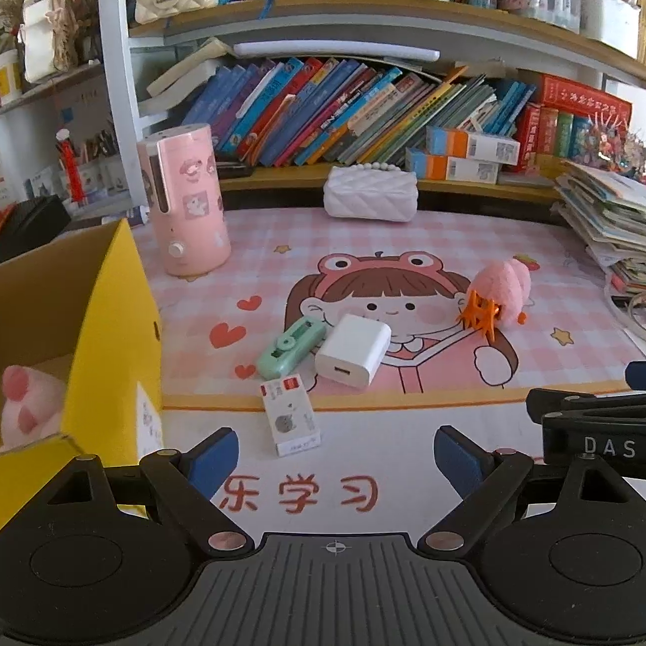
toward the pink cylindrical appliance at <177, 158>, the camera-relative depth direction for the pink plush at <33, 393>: farther
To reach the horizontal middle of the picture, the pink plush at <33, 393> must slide right.
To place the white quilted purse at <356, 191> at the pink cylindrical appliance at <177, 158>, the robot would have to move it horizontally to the left in the image.
